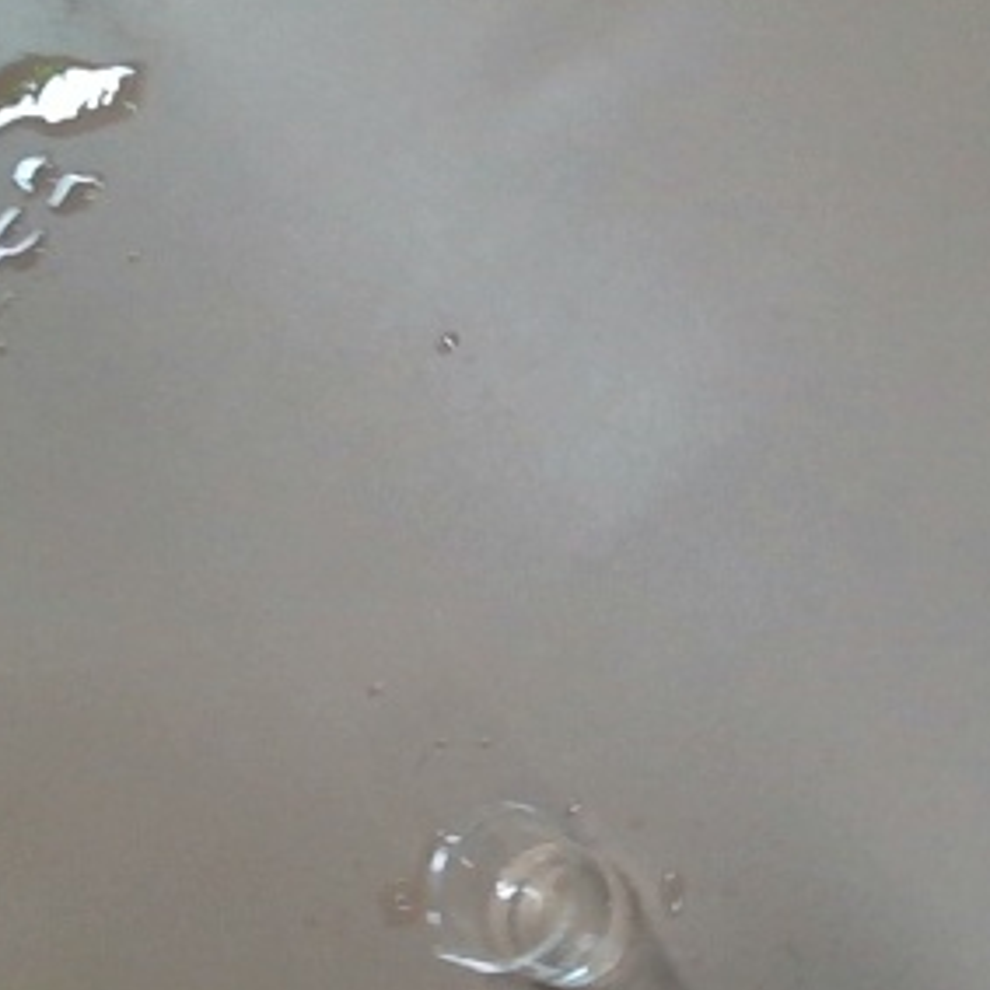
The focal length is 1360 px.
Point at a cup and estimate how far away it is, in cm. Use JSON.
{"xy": [522, 900], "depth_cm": 46.2}
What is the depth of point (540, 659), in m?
0.496
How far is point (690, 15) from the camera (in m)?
0.594
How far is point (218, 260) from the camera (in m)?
0.651
